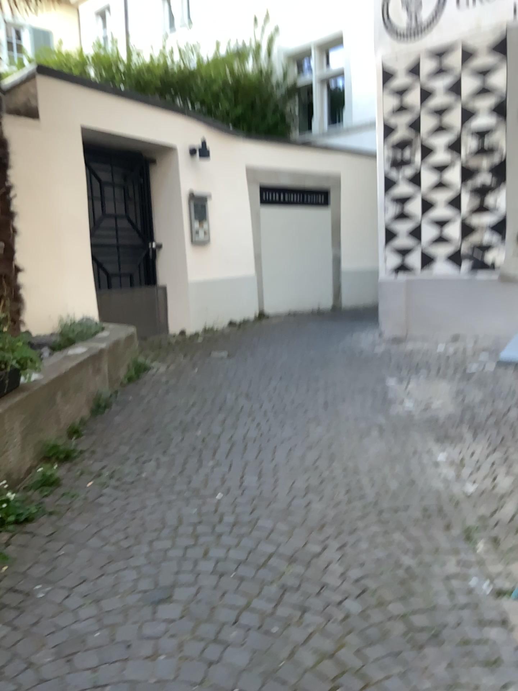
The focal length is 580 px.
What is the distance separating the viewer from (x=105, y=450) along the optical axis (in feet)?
11.0

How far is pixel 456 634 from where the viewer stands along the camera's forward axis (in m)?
1.85

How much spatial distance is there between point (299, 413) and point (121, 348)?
162 cm

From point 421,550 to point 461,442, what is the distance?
121cm

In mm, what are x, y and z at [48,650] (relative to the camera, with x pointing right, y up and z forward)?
(-637, -951, 1763)

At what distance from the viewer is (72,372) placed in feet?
11.7

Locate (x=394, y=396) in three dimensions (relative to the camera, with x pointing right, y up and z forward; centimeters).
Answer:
(102, -44, 433)

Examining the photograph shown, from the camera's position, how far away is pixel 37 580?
6.90ft

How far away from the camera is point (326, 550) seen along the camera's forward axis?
7.56 ft

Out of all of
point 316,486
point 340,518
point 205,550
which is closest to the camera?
point 205,550

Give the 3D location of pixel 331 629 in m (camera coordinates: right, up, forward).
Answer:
(0.24, -0.93, 1.86)

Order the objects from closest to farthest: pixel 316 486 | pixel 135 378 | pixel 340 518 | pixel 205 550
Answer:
pixel 205 550 → pixel 340 518 → pixel 316 486 → pixel 135 378

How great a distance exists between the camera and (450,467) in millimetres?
3072

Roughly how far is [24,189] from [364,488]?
3399 millimetres

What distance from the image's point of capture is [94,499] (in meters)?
2.74

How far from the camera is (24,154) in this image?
174 inches

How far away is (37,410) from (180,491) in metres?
0.90

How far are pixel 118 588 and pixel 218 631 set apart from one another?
430 millimetres

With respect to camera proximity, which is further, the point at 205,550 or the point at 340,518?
the point at 340,518

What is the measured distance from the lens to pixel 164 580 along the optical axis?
210 cm

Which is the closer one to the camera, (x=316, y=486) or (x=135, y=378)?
(x=316, y=486)

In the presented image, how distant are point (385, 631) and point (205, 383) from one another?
3.07m
